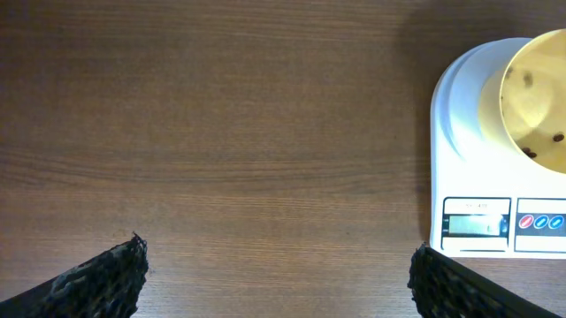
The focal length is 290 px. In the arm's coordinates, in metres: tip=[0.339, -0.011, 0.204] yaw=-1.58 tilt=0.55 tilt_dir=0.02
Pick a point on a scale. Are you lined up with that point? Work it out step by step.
Scale: at (498, 193)
Spot straight below the gripper: (286, 209)
Gap right in the image ≈ 0.213 m
Gap up in the image ≈ 0.018 m
Image right, in the arm's axes = (cos(yaw), sin(yaw)) = (cos(-1.58), sin(-1.58)) = (-0.009, -1.000)
Image up, in the arm's axes = (-sin(yaw), cos(yaw)) = (1.000, -0.009)
Move = gap right · image right + gap up · image up = 0.213 · (-0.009, -1.000) + 0.018 · (1.000, -0.009) = (0.016, -0.213) m
New position = tip + move = (0.339, -0.011) + (0.016, -0.213) = (0.355, -0.224) m
Length of the move = √(0.016² + (-0.213)²) = 0.214 m
Lined up (within 0.02 m)? 0.214 ≥ 0.02, so no
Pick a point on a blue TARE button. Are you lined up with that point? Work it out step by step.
Blue TARE button: at (541, 221)
Spot straight below the gripper: (286, 209)
Gap right in the image ≈ 0.257 m
Gap up in the image ≈ -0.010 m
Image right, in the arm's axes = (cos(yaw), sin(yaw)) = (cos(-1.58), sin(-1.58)) = (-0.009, -1.000)
Image up, in the arm's axes = (-sin(yaw), cos(yaw)) = (1.000, -0.009)
Move = gap right · image right + gap up · image up = 0.257 · (-0.009, -1.000) + (-0.010) · (1.000, -0.009) = (-0.012, -0.257) m
New position = tip + move = (0.339, -0.011) + (-0.012, -0.257) = (0.327, -0.268) m
Length of the move = √((-0.012)² + (-0.257)²) = 0.257 m
Lined up (within 0.02 m)? 0.257 ≥ 0.02, so no
